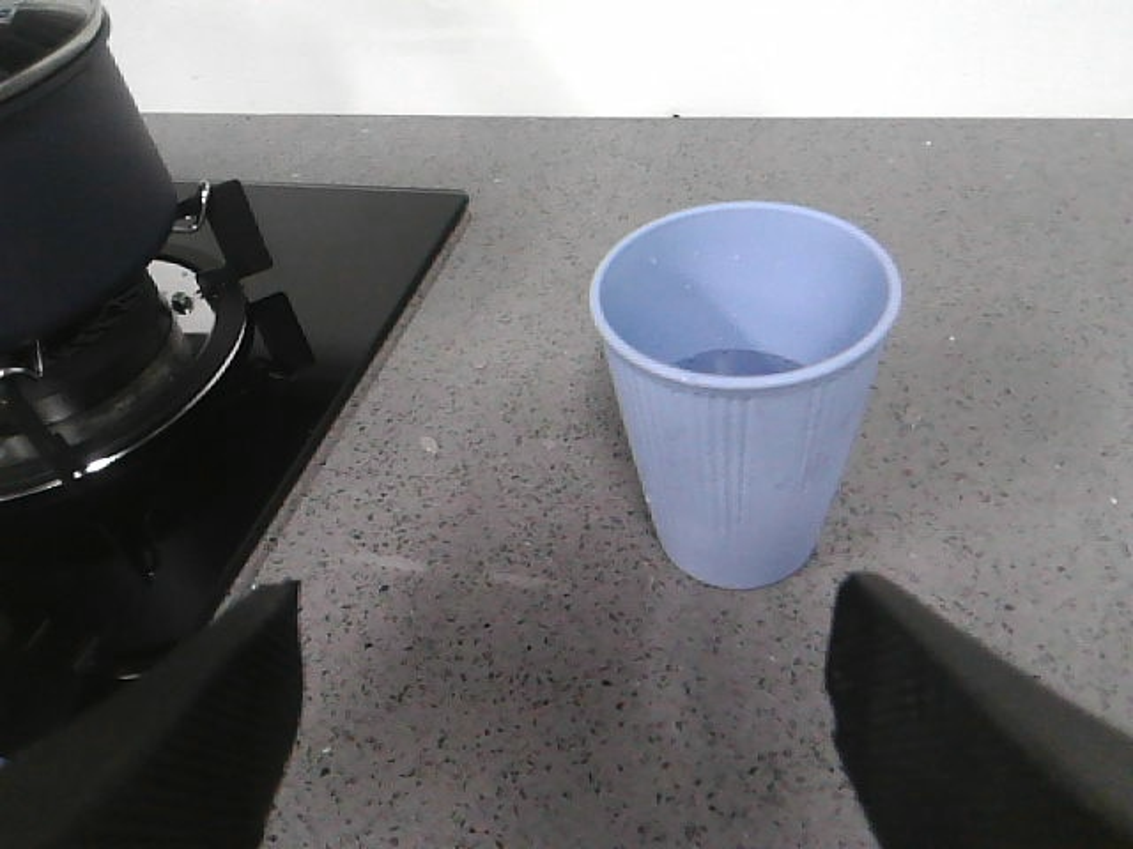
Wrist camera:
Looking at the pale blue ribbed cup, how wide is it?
About 7.5 cm.
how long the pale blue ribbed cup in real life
About 11.6 cm.
